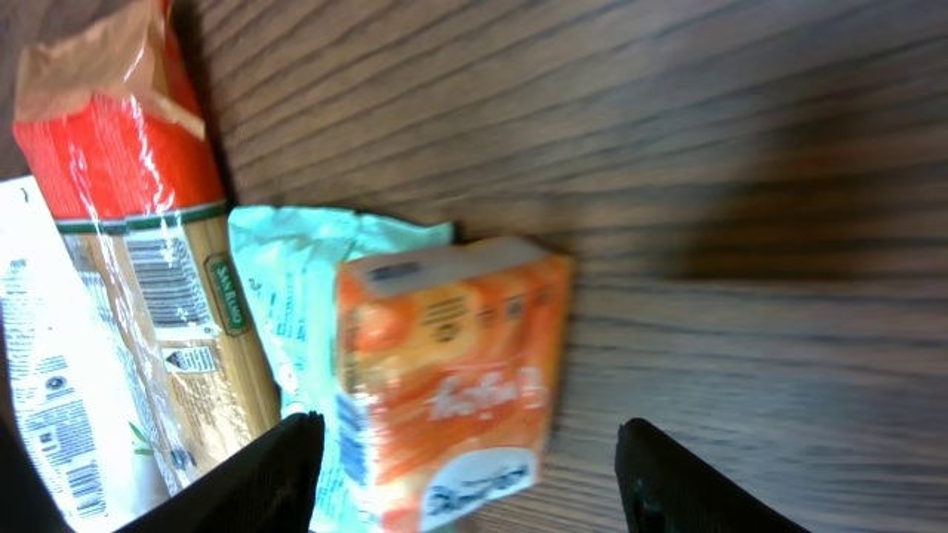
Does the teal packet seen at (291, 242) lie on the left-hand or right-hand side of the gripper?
left
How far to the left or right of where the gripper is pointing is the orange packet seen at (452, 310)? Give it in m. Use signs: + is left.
0.004
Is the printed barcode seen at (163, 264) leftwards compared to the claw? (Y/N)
Y
